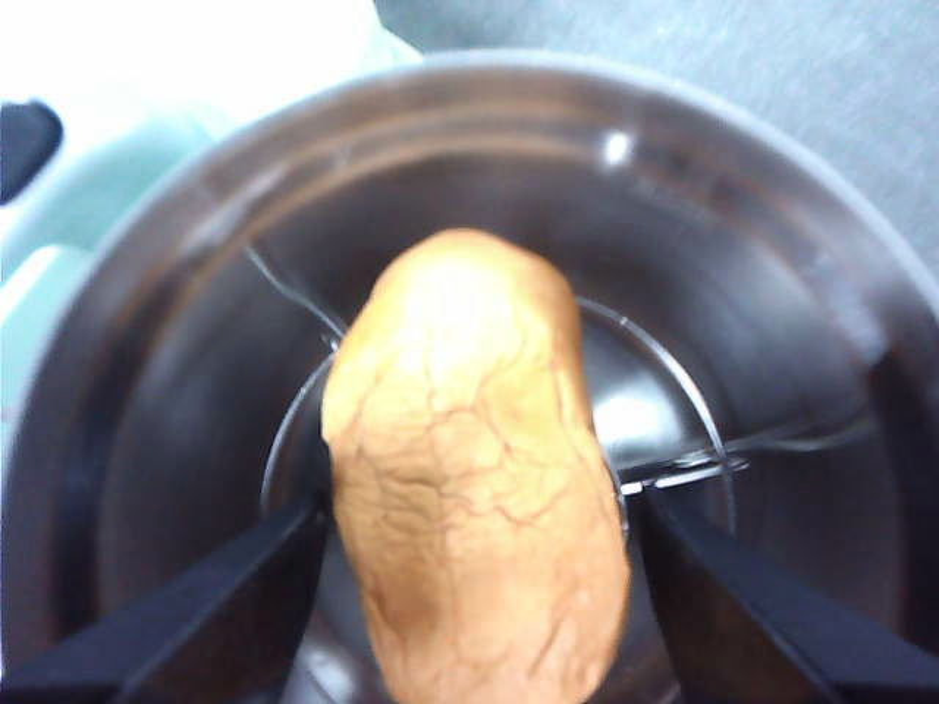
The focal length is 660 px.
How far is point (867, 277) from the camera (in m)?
0.10
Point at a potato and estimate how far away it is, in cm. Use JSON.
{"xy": [479, 468], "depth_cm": 10.3}
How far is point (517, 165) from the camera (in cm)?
11.6
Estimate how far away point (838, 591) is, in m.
0.12
